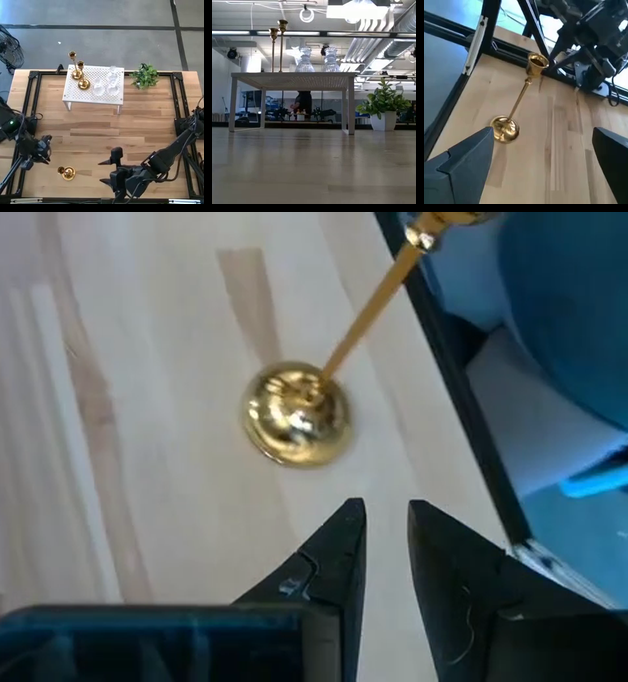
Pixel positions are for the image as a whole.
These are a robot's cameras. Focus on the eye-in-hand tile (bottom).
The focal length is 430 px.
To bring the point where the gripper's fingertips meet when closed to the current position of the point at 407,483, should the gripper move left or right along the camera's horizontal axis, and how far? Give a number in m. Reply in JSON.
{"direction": "right", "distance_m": 0.043}

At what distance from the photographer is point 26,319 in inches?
9.16

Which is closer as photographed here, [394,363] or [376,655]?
[376,655]

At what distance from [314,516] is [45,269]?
203 mm

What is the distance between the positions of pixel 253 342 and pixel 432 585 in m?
0.219

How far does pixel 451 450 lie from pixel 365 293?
0.425 ft

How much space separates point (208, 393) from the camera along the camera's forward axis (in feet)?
0.825

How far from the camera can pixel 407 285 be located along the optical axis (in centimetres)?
32.4

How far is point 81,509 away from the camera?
21.5cm

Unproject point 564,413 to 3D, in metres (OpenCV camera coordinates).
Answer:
(0.365, -0.049, 0.589)

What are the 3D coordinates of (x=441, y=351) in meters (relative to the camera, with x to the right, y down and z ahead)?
(0.097, -0.073, 0.314)

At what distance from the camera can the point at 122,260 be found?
0.259 m

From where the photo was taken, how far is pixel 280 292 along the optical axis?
0.939 ft

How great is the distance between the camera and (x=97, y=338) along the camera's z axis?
0.241 metres

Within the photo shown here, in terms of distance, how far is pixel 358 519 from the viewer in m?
0.090

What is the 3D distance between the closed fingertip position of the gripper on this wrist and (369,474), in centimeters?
16.1

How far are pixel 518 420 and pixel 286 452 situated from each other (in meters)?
0.450

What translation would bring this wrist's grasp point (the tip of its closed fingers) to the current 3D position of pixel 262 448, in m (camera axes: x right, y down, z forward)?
(-0.048, -0.019, 0.140)

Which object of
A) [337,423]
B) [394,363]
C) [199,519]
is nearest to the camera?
[199,519]

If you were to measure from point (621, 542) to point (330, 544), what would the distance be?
1656 millimetres

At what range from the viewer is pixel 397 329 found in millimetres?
309

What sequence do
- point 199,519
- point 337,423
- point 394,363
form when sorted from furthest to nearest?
point 394,363, point 337,423, point 199,519

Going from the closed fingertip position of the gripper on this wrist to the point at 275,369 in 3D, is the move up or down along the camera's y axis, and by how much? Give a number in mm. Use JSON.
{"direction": "up", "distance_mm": 68}

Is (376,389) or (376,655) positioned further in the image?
(376,389)

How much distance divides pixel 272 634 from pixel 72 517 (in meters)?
0.212

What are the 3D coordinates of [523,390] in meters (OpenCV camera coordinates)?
(0.302, -0.082, 0.590)

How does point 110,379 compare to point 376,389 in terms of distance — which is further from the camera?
point 376,389
